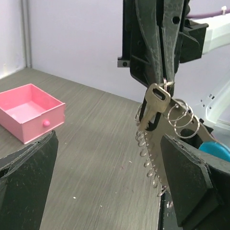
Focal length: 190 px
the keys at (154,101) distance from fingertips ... 2 inches
